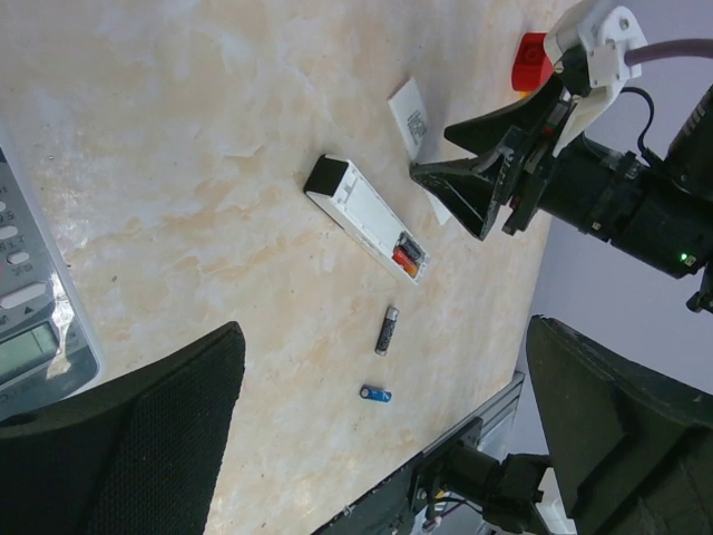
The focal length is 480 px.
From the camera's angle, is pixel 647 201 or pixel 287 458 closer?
pixel 647 201

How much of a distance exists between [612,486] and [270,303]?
0.24m

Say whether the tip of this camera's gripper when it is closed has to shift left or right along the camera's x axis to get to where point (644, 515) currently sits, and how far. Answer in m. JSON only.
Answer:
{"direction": "right", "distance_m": 0.041}

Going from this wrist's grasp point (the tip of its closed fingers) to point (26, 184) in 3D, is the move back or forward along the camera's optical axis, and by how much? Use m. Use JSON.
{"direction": "forward", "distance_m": 0.025}

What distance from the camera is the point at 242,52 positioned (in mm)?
242

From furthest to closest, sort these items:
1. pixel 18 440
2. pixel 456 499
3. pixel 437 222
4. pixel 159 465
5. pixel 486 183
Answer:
1. pixel 456 499
2. pixel 437 222
3. pixel 486 183
4. pixel 159 465
5. pixel 18 440

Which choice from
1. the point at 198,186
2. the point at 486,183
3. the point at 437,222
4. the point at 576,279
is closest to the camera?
the point at 198,186

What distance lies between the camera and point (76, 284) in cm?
21.0

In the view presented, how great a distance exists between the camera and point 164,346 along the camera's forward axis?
25.2 centimetres

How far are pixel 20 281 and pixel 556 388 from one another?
0.18 meters

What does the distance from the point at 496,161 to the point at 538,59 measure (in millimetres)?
263

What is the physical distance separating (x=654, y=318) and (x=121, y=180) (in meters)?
0.80

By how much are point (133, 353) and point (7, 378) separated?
2.40 inches

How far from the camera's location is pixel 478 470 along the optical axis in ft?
1.97

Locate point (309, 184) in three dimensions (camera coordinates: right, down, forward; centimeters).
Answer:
(-2.8, -5.1, 29.9)

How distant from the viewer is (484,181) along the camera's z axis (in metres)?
0.33

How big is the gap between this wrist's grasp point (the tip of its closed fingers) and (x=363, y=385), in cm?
28.7

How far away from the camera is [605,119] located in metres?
0.77

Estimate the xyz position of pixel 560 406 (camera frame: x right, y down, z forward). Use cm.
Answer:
(5.4, 3.7, 12.3)

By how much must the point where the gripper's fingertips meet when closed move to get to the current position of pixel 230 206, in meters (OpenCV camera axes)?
(-0.078, -0.052, 0.113)

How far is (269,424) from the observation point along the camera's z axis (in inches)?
13.16

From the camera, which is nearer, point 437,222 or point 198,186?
point 198,186

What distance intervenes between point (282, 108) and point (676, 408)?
24.5cm

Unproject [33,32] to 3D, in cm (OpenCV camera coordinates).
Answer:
(-11.3, -8.2, 17.6)

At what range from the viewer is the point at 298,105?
28.0 cm

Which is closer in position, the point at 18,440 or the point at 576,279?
the point at 18,440

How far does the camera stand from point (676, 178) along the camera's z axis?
269 millimetres
